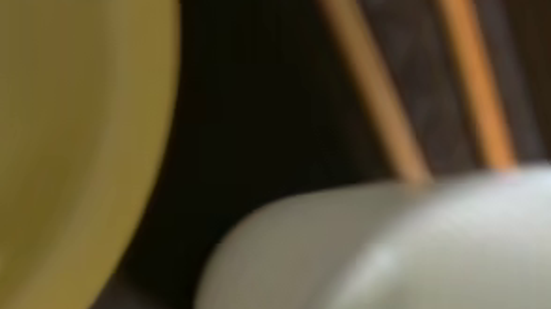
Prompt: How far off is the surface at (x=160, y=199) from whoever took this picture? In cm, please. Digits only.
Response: 14.1

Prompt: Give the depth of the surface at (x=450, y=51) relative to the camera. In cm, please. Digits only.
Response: 16.9

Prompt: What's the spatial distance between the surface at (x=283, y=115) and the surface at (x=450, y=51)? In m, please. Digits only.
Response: 0.050

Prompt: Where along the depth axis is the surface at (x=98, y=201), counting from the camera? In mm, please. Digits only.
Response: 126

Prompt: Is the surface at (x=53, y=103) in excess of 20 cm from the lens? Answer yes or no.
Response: no

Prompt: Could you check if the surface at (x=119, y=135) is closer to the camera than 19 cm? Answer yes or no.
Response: yes

